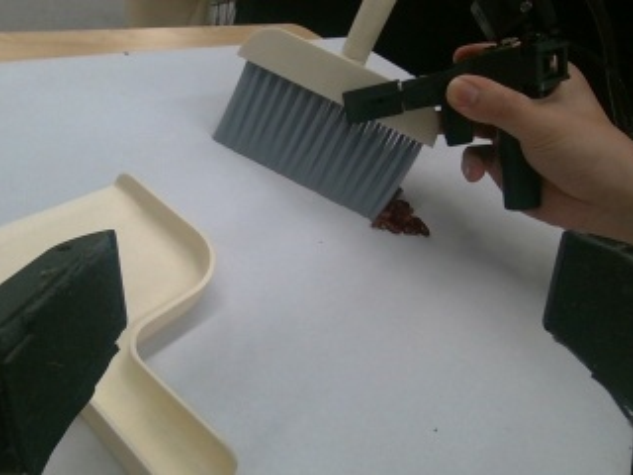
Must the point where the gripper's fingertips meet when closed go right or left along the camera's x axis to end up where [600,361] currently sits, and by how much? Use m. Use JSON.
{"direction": "right", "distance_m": 0.049}

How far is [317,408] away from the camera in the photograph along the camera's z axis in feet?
0.669

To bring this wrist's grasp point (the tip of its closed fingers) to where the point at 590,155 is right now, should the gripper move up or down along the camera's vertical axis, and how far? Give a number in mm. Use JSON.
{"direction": "up", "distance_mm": 50}

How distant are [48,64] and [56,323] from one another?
37.9cm

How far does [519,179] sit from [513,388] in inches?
5.53

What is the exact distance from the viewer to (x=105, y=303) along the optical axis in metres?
0.077

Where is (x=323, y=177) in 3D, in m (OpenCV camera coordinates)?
(0.005, -0.047, 0.334)

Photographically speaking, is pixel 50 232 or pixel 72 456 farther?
pixel 50 232

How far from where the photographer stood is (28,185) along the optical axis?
0.798 ft

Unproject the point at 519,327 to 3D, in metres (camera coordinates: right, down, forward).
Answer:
(0.137, 0.061, 0.300)

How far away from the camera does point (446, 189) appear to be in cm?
41.4

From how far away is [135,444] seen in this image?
165 millimetres

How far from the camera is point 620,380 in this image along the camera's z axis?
0.077 metres

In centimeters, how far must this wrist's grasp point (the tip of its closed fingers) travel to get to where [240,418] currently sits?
11.4

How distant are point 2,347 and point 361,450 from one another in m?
0.177

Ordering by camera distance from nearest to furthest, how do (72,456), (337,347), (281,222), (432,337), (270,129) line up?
(72,456) < (337,347) < (432,337) < (281,222) < (270,129)

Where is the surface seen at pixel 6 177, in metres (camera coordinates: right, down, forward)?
(-0.184, -0.036, 0.242)

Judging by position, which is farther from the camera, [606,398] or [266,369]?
[606,398]

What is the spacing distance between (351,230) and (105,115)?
0.680ft

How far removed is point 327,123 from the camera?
0.323 meters

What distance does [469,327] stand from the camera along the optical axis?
0.928ft

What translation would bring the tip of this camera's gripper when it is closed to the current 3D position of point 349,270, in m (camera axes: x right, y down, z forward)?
(0.018, 0.019, 0.172)

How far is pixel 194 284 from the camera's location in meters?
0.220

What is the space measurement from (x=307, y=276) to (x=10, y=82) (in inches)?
10.75

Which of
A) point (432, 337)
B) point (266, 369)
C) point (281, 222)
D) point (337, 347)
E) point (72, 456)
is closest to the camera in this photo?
point (72, 456)

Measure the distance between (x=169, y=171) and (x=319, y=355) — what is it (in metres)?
0.167

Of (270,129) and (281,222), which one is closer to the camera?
(281,222)
